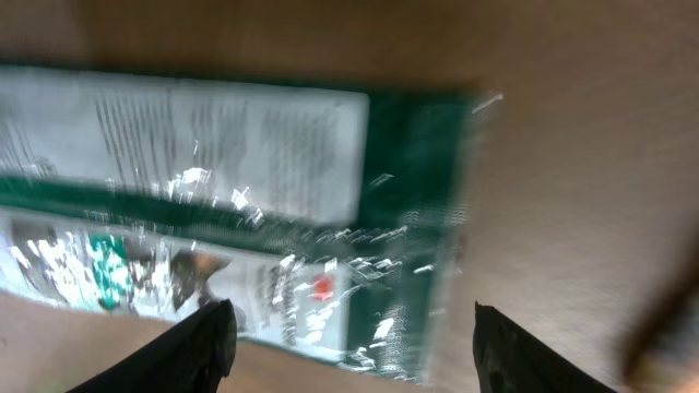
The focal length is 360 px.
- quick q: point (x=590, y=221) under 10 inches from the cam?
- Yes
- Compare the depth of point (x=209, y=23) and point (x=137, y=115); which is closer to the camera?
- Point (x=209, y=23)
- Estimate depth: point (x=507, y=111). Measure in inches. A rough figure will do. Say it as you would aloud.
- Five inches
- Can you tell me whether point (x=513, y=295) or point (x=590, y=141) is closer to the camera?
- Point (x=590, y=141)
